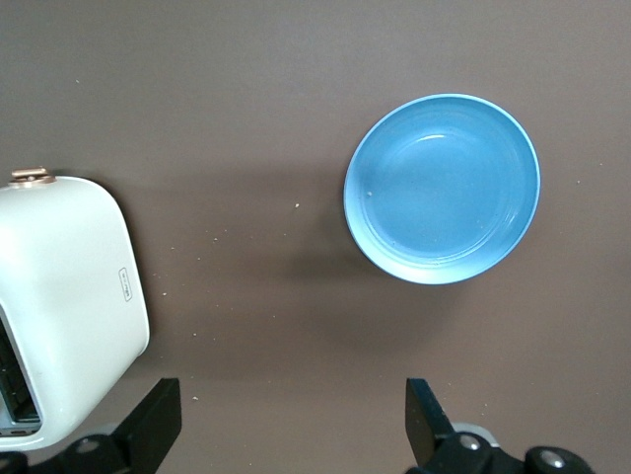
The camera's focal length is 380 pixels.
**Question:** How far apart are the fingertips and the toaster @ (73, 311)? Answer in a sentence.
**Answer:** It measures 26.6 cm.

**Question:** How far apart are the fingertips and the blue plate @ (441, 188)? Answer in a sentence.
**Answer:** It measures 30.6 cm.

